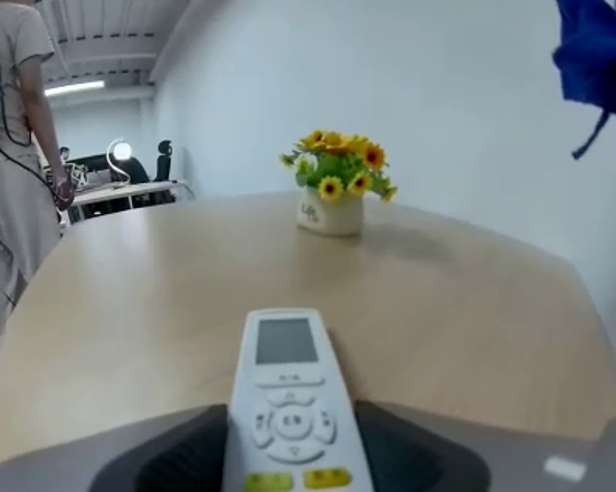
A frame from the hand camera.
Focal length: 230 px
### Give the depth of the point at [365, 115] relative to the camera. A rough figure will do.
0.88 metres

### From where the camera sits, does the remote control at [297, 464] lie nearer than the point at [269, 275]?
yep

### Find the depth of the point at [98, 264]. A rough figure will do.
0.25 metres

